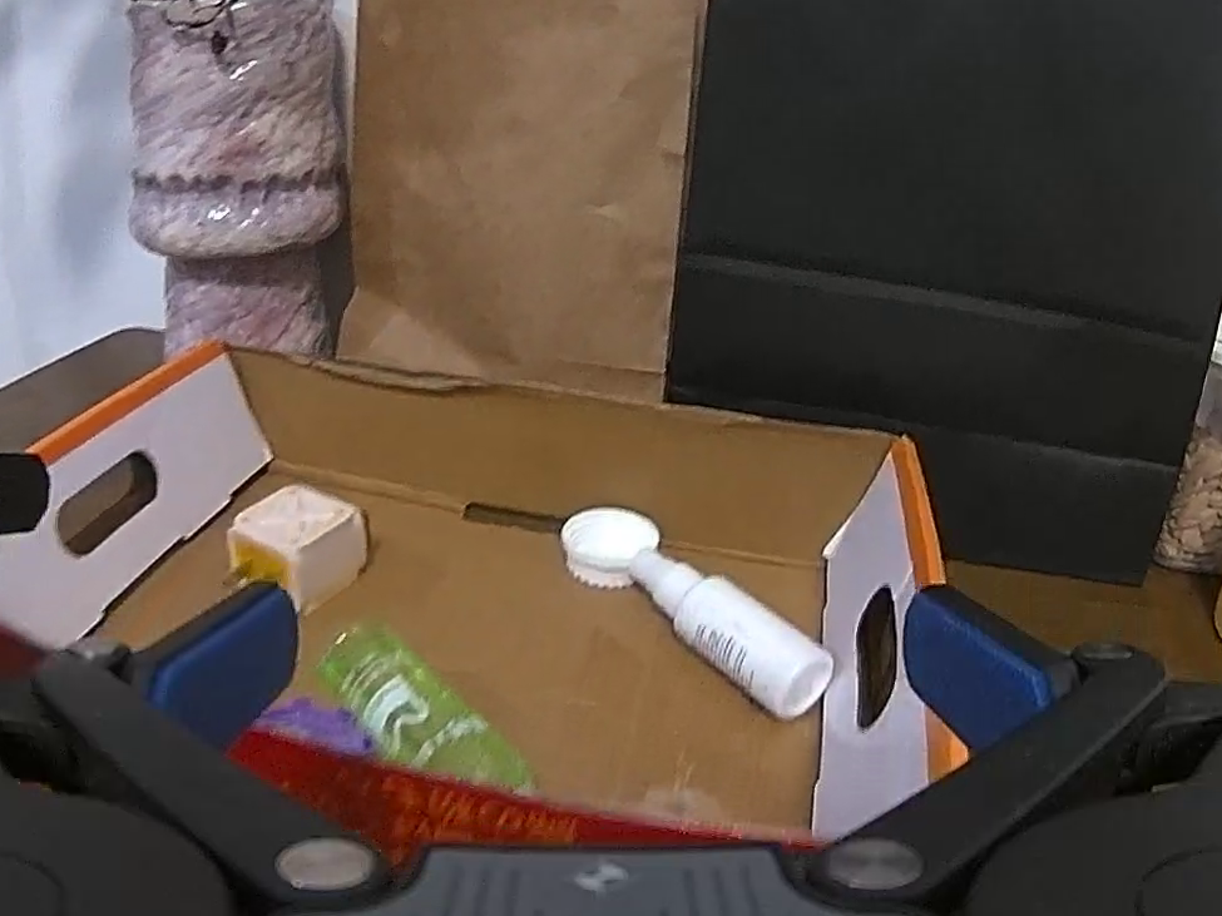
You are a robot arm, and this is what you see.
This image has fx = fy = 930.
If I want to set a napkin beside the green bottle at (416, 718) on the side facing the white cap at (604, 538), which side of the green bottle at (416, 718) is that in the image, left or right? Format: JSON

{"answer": "right"}

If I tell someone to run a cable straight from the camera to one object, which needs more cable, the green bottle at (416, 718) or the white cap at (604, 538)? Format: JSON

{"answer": "the white cap"}

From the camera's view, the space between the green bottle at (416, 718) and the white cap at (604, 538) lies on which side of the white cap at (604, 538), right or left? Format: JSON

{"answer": "left"}

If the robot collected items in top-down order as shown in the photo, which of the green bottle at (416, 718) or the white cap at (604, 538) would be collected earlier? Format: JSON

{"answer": "the white cap"}

